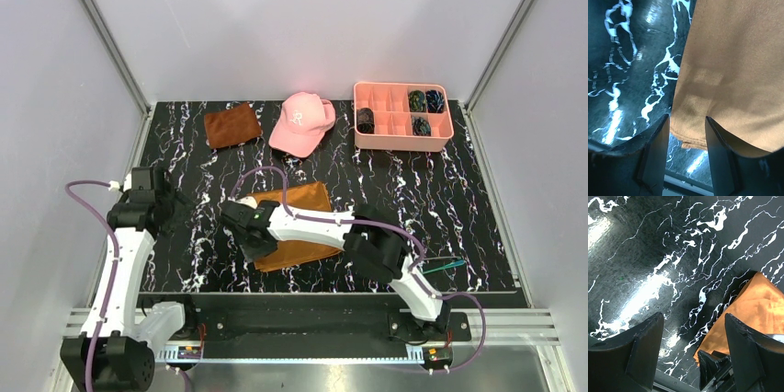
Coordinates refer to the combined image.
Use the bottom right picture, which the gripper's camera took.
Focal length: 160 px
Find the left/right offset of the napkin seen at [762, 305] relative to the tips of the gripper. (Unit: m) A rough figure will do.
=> right 0.15 meters
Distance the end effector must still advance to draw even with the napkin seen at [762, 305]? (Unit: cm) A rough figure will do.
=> 14 centimeters
